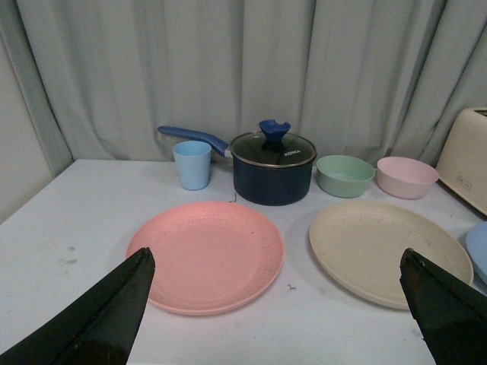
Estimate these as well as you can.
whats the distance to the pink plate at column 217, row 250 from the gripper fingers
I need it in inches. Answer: 14.9
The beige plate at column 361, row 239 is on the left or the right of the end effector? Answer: right
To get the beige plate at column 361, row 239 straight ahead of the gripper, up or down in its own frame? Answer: down
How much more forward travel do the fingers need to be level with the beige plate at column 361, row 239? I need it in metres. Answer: 0.307
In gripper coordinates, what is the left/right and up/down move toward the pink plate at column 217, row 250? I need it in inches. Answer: 1.9 left, 9.8 down
